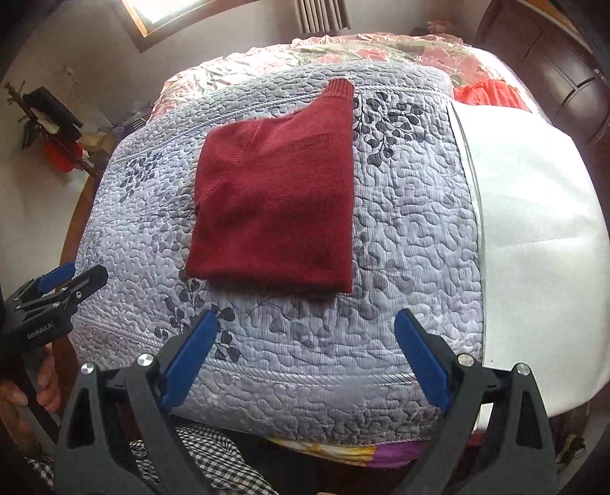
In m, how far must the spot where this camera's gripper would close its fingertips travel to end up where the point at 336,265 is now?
0.153

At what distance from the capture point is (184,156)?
18.16 inches

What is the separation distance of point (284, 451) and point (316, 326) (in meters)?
0.254

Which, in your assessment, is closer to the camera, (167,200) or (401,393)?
(401,393)

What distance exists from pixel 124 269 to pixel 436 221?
2.013 ft

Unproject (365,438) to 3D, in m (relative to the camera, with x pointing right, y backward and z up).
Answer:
(0.089, -0.259, -0.277)

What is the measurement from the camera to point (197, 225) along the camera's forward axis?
312 mm

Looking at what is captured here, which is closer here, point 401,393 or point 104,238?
point 401,393

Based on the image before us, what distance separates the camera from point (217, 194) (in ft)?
1.052

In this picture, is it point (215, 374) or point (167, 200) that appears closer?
point (215, 374)

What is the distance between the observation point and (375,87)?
351mm

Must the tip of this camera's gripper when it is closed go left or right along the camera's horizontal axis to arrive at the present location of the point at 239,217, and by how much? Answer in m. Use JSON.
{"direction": "left", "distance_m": 0.093}

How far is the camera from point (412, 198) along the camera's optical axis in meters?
0.319

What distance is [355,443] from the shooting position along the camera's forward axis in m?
0.266

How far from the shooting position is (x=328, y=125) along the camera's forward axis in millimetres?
303

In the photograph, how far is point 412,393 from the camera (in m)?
0.242

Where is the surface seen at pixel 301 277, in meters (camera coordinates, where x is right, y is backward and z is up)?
(-0.005, -0.284, -0.031)

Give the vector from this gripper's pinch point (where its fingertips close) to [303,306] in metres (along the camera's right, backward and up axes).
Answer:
(-0.004, -0.175, -0.036)

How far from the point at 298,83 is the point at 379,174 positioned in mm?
272

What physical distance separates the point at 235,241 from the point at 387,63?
477 millimetres

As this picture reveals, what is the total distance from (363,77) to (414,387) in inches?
21.01

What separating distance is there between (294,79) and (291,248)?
0.380m

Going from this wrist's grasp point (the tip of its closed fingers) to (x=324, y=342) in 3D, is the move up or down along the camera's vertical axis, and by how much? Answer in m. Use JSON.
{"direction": "down", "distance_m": 0.080}

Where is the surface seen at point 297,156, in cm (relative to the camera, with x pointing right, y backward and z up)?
(-1.2, -30.6, 13.2)

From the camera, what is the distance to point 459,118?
0.323 meters
